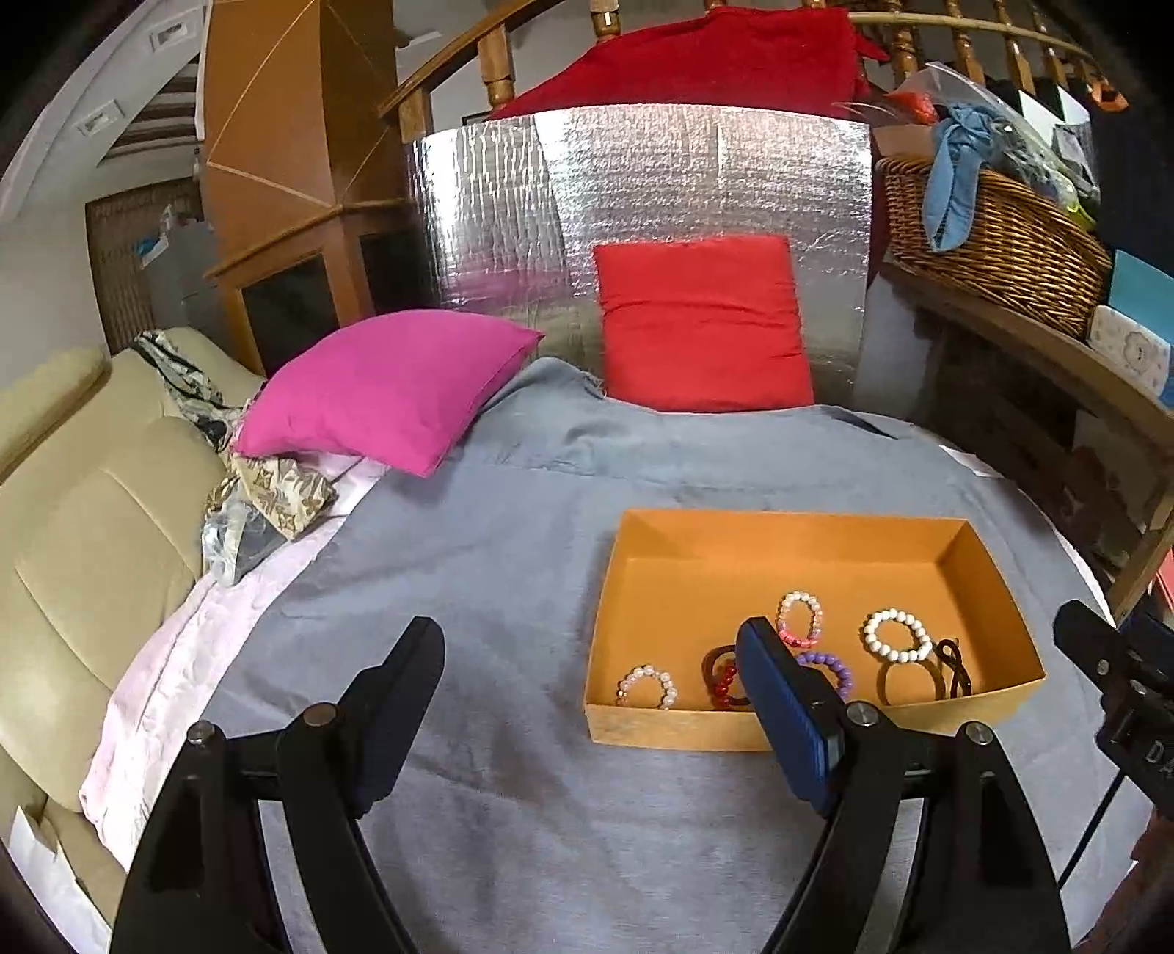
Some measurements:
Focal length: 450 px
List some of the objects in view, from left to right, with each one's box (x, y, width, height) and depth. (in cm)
1. magenta pillow: [235, 310, 307, 167], 48.5 cm
2. silver foil sheet: [408, 105, 463, 299], 80.3 cm
3. orange open box: [584, 509, 461, 242], 40.5 cm
4. red pillow: [594, 235, 220, 177], 77.2 cm
5. white bead bracelet: [616, 665, 61, 45], 31.0 cm
6. purple bead bracelet: [795, 652, 58, 48], 29.1 cm
7. white bead bracelet: [862, 608, 71, 56], 28.1 cm

